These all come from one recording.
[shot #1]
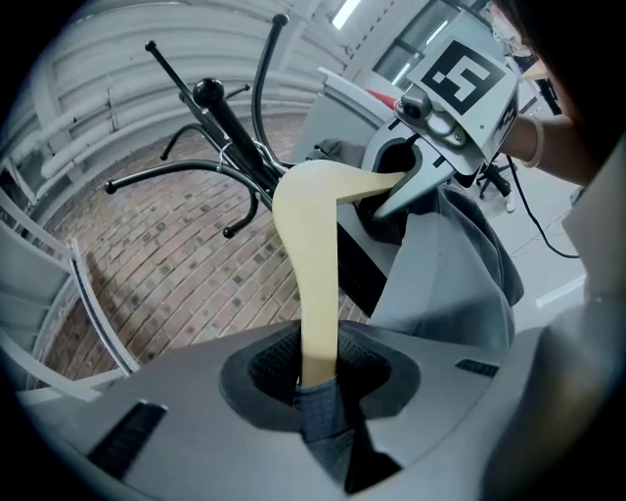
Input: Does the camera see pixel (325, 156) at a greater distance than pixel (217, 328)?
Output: no
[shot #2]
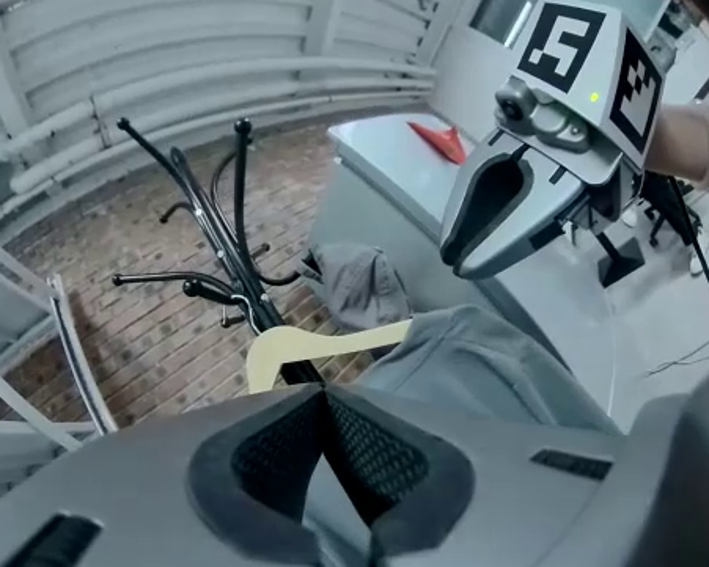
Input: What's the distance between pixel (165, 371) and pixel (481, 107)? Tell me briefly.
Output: Roughly 3.735 metres.
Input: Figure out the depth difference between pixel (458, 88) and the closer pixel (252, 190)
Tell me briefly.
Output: 1.318 metres.
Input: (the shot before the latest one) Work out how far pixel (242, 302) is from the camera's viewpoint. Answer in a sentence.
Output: I'd estimate 0.506 metres.
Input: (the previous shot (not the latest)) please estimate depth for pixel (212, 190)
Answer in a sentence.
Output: Pixel (212, 190) sits about 0.633 metres away.
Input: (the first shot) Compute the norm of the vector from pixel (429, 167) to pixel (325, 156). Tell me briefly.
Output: approx 0.152 metres
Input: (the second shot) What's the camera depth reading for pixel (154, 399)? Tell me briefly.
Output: Roughly 0.554 metres.
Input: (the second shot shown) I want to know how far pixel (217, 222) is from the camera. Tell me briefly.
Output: 0.352 metres, roughly.
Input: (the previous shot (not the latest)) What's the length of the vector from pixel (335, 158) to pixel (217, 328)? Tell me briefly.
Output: roughly 0.607 metres
